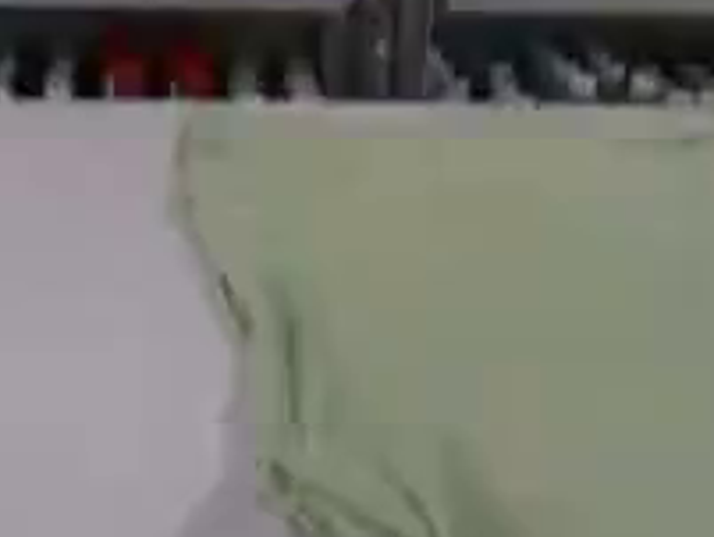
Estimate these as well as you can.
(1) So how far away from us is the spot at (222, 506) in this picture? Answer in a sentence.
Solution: Looking through the camera, the spot at (222, 506) is about 13 in away.
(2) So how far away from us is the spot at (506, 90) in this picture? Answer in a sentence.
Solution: Looking through the camera, the spot at (506, 90) is about 60 in away.
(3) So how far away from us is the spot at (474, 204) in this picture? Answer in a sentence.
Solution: Looking through the camera, the spot at (474, 204) is about 21 in away.
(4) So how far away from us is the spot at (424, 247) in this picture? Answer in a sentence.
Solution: Looking through the camera, the spot at (424, 247) is about 19 in away.
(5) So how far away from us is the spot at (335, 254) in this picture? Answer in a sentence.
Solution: Looking through the camera, the spot at (335, 254) is about 19 in away.
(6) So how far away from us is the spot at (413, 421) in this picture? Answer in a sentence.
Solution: Looking through the camera, the spot at (413, 421) is about 14 in away.
